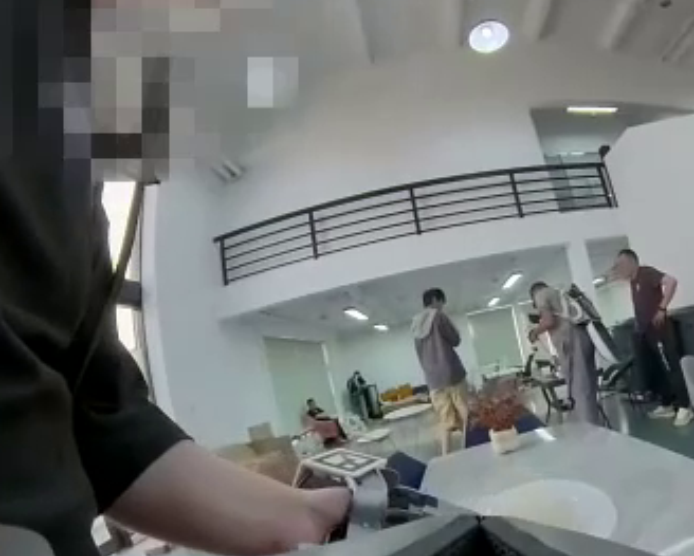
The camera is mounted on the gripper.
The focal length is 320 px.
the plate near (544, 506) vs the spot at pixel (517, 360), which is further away the spot at pixel (517, 360)
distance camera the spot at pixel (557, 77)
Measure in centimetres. 441.3 centimetres
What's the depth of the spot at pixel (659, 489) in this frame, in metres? 0.315 metres
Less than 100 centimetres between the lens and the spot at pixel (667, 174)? nope
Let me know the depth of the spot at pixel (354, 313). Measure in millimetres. 6001 millimetres
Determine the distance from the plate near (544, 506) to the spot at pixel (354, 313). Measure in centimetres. 581.4 centimetres
